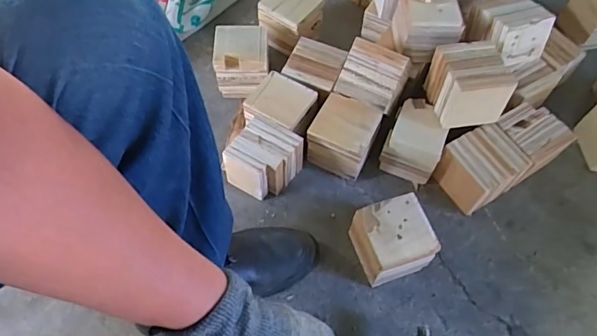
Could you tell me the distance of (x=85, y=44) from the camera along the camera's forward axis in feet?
0.916

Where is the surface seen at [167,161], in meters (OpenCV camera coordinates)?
(-0.115, -0.006, 0.408)

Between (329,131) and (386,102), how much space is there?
0.102 meters

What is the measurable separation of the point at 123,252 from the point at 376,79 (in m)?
0.550

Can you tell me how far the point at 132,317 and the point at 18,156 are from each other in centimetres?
13.5

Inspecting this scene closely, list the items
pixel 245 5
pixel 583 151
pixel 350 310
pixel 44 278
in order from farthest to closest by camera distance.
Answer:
pixel 245 5, pixel 583 151, pixel 350 310, pixel 44 278

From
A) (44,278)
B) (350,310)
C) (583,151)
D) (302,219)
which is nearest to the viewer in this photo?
(44,278)

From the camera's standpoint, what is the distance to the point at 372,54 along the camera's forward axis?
2.442ft

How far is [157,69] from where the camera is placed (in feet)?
1.084

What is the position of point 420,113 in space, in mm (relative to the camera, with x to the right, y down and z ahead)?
(201, -89, 763)

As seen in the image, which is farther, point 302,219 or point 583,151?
point 583,151

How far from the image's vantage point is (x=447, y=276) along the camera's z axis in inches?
28.22

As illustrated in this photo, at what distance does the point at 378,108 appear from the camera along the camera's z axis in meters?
0.745

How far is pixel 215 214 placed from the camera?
1.714 feet

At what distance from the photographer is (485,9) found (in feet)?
2.613

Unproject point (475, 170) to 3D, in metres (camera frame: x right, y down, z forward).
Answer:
(0.276, 0.004, 0.727)

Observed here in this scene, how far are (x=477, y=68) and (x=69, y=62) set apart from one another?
1.967ft

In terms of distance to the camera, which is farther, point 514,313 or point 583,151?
point 583,151

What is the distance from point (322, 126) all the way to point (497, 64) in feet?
0.939

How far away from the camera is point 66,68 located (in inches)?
11.04

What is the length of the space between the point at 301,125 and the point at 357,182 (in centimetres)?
14.0

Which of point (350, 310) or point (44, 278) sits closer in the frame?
point (44, 278)

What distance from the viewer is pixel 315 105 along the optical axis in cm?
76.8
